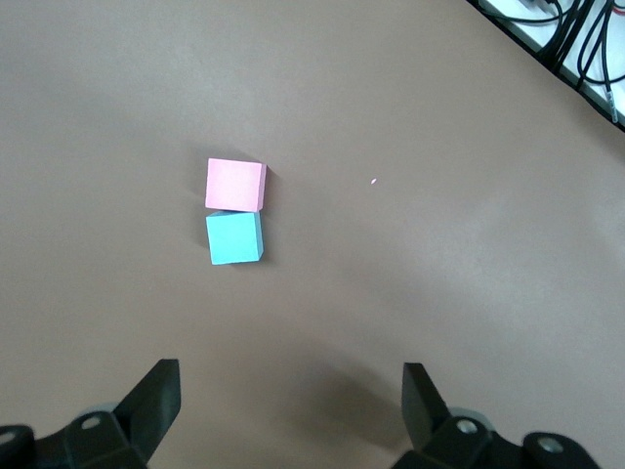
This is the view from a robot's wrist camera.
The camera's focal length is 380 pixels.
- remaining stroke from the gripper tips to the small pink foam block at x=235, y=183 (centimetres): 30.2
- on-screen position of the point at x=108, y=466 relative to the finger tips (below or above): below
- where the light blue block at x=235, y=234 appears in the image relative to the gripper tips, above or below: above
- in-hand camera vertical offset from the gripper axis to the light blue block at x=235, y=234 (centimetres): up by 4.0
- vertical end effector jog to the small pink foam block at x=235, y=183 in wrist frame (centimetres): up by 10.3
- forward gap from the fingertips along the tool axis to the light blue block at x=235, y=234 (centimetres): 30.7
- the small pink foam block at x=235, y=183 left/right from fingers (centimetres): left by 8.6
